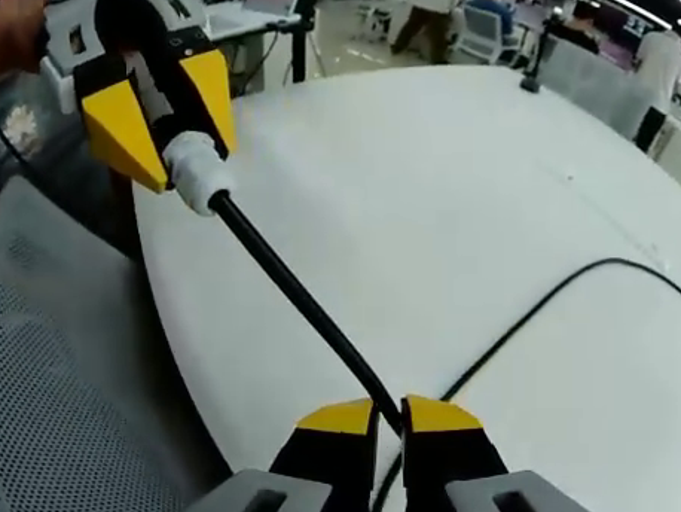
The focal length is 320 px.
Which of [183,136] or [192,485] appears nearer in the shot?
[183,136]

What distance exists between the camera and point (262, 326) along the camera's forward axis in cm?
25.4

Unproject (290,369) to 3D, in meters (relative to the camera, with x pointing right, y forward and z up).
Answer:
(-0.040, 0.231, -0.088)

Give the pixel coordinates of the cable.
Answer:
(292, 295)

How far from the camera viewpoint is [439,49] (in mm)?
2890

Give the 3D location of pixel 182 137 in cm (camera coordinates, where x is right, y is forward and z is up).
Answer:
(-6.3, 10.6, 4.5)

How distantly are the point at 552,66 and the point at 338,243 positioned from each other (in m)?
1.155

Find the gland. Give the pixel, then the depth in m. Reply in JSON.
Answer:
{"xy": [194, 168], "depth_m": 0.099}

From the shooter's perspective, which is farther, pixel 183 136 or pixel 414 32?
pixel 414 32

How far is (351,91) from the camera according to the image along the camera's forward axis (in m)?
0.579

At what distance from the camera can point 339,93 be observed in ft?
1.872

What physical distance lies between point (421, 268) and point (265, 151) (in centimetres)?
27.3

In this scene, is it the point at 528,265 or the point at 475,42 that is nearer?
the point at 528,265

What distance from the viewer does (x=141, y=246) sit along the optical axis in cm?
30.2

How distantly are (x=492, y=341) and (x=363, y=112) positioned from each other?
43.5 centimetres

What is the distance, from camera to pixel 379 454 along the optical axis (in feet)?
0.621

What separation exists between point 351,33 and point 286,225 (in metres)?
4.733

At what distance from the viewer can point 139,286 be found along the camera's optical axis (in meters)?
0.286

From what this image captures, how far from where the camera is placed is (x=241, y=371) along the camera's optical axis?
0.747ft
